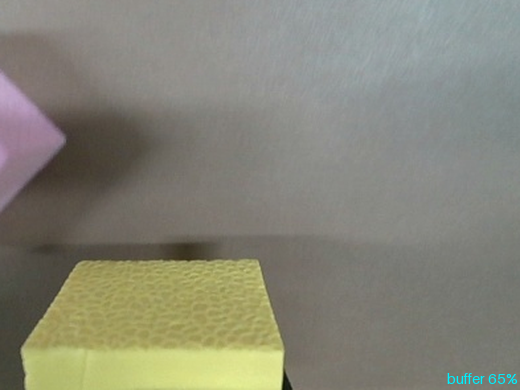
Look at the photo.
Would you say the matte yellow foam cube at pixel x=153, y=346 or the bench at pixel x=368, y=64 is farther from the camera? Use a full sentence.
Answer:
Of the matte yellow foam cube at pixel x=153, y=346 and the bench at pixel x=368, y=64, the one sitting further away is the bench.
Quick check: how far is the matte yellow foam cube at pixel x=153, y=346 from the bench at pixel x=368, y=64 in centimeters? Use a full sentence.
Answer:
The estimated distance from the bench at pixel x=368, y=64 to the matte yellow foam cube at pixel x=153, y=346 is 13.6 cm.
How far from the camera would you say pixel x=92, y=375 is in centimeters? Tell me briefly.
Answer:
The camera sees pixel x=92, y=375 at a depth of 11.3 cm.
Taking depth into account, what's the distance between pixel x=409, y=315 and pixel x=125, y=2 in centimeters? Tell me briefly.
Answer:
The distance separating pixel x=409, y=315 and pixel x=125, y=2 is roughly 17.1 cm.
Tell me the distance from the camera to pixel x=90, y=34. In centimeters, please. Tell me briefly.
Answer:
The image puts pixel x=90, y=34 at a depth of 18.8 cm.
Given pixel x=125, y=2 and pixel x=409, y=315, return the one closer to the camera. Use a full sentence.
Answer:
Comparing how far pixel x=125, y=2 and pixel x=409, y=315 are from the camera, the nearer is pixel x=125, y=2.
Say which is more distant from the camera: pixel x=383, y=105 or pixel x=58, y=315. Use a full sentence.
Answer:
Of pixel x=383, y=105 and pixel x=58, y=315, the one sitting further away is pixel x=383, y=105.
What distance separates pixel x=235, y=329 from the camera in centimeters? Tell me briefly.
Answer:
Pixel x=235, y=329 appears at a camera distance of 12.4 cm.
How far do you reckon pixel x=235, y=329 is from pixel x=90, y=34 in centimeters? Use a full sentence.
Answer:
Pixel x=90, y=34 lies at a distance from pixel x=235, y=329 of about 12.8 cm.
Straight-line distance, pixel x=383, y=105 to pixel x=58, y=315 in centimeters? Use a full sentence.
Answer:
A string stretched from pixel x=383, y=105 to pixel x=58, y=315 would measure 14.1 cm.
